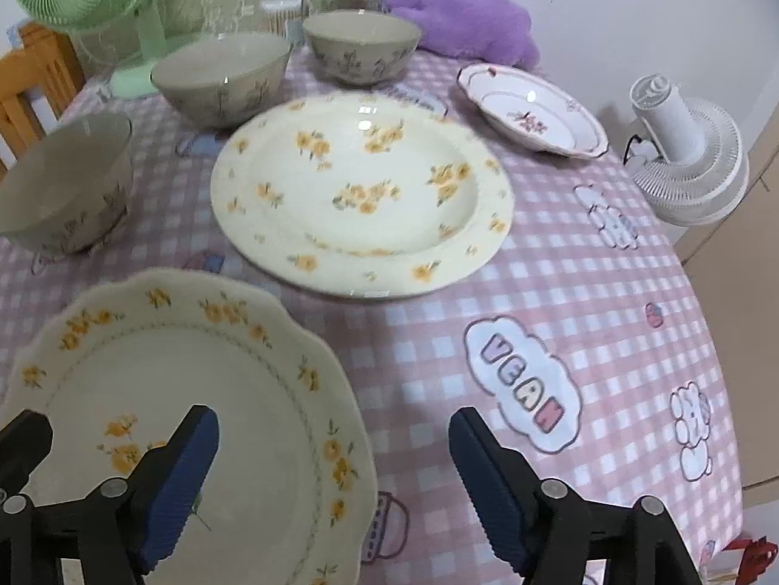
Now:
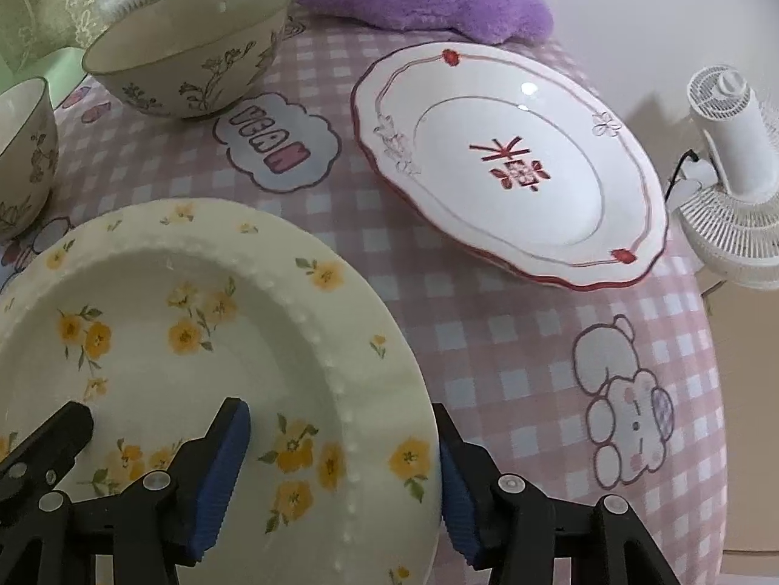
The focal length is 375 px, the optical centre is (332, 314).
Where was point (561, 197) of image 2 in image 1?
[554, 137]
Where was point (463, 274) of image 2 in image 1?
[518, 159]
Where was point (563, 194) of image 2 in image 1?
[555, 136]
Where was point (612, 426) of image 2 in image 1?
[602, 223]
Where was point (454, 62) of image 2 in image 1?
[494, 75]
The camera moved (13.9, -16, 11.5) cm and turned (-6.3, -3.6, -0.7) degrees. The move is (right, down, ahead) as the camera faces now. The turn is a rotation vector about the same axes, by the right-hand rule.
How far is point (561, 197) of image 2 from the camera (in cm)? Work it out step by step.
Same point in image 1: (554, 137)
Lens distortion: too large to triangulate
Depth by eye ≈ 16.9 cm
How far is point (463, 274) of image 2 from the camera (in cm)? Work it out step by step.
Same point in image 1: (518, 159)
Lens distortion: too large to triangulate
Depth by eye ≈ 15.9 cm
